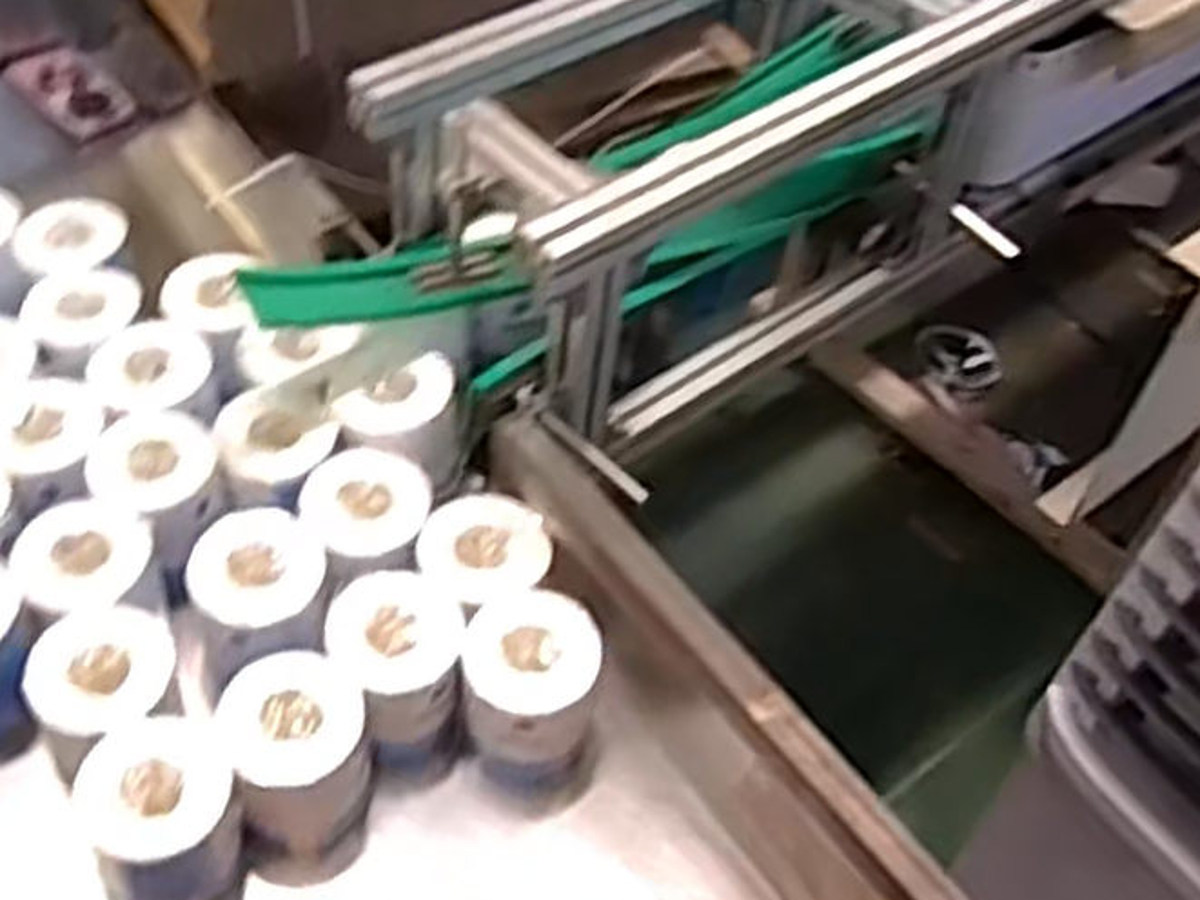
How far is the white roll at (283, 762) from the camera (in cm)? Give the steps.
Edges: (298, 649), (298, 875)
True size ≈ 16.1 cm
Size in the image = 875 - 649 = 226 px
Focal length ≈ 1350 px
Depth = focal length * true size / size in the image = 1350 * 16.1 / 226 = 96.2 cm
